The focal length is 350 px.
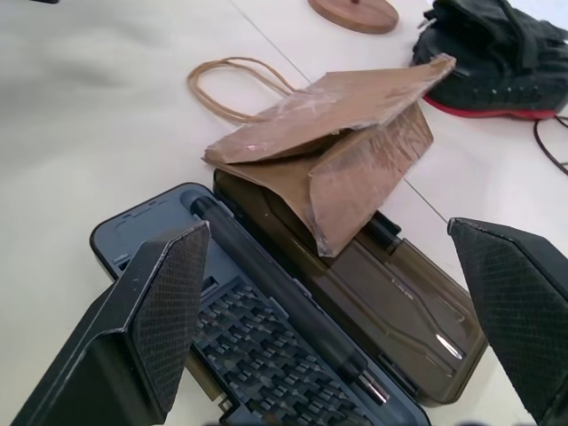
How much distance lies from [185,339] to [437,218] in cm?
26.9

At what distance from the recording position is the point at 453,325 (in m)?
0.23

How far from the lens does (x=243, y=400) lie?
0.16 meters

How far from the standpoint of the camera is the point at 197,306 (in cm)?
9.3

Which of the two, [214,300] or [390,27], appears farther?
[390,27]

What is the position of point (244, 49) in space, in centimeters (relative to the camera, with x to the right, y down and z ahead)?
(-4.4, -18.8, 40.2)

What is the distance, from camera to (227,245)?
0.695ft

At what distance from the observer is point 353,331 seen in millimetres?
211

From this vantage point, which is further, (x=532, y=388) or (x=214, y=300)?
(x=214, y=300)

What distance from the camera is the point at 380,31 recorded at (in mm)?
506

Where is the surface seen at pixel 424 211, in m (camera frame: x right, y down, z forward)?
(0.122, -0.001, 0.302)

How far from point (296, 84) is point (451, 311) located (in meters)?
0.27

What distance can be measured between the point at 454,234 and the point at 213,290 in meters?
0.14

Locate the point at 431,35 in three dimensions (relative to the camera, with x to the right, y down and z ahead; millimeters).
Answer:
(182, -218, 427)

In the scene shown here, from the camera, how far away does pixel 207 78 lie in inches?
13.76

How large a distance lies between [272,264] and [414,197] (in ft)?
0.53

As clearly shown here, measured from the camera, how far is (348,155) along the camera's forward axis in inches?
9.15

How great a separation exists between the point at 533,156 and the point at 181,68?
0.41m

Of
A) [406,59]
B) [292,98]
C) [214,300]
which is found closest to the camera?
[214,300]

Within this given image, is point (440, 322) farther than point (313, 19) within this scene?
No

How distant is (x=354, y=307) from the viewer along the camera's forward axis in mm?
220

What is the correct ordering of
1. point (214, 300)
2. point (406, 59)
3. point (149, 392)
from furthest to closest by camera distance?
point (406, 59) > point (214, 300) > point (149, 392)

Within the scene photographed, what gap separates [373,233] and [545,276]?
18.5cm
